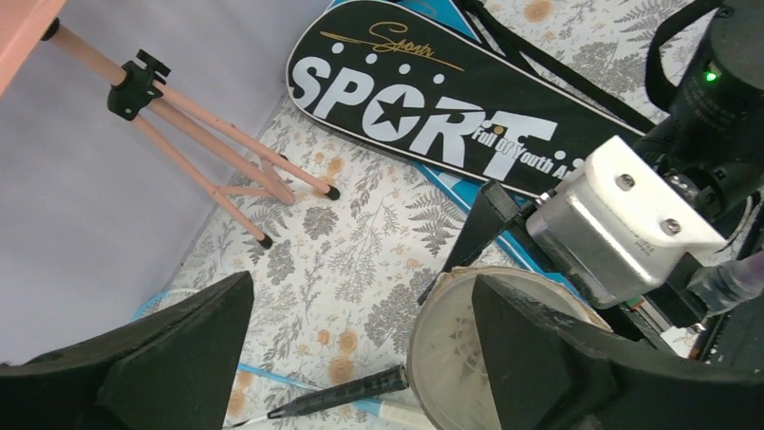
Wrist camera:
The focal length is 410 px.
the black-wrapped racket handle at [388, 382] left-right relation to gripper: Right
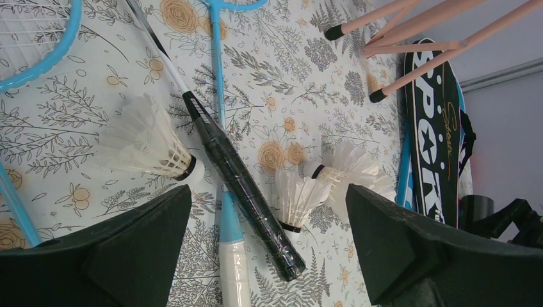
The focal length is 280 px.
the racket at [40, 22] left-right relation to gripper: Left
